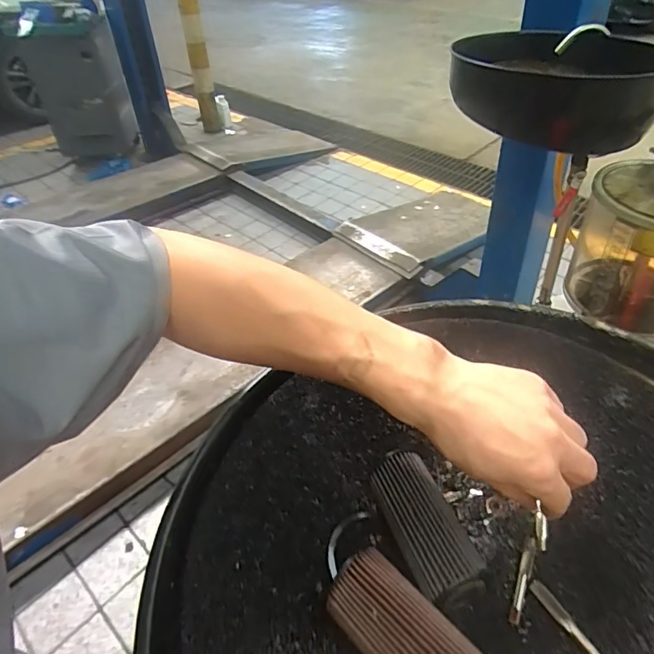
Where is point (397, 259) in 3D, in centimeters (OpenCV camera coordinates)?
(33.2, -32.3, 219.3)

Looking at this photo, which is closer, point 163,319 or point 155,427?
point 163,319

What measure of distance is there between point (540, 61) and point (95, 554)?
1718 millimetres

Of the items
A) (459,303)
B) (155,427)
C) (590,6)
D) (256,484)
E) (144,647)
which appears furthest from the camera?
(155,427)

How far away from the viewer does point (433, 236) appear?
234.7cm

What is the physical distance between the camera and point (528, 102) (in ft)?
2.60

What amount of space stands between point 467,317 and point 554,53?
772mm

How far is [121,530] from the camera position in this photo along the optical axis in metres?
1.56

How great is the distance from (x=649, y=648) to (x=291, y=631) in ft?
0.78

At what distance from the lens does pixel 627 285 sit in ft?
3.12

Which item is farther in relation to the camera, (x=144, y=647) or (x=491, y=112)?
(x=491, y=112)

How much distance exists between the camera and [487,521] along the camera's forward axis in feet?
1.39

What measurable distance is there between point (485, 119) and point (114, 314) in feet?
2.58

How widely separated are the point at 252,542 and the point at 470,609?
16.8 cm

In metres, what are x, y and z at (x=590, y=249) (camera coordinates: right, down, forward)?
(0.571, -0.170, 0.989)

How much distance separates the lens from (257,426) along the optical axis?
0.43 metres

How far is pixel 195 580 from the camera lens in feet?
1.15

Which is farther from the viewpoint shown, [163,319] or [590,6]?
[590,6]

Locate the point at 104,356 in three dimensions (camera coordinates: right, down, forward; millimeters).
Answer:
(-135, 16, 316)

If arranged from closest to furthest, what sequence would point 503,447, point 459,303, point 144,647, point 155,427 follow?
point 144,647, point 503,447, point 459,303, point 155,427

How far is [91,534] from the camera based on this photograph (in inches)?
60.52

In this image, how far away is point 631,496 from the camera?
397mm

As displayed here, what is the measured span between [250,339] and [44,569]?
1.47 m
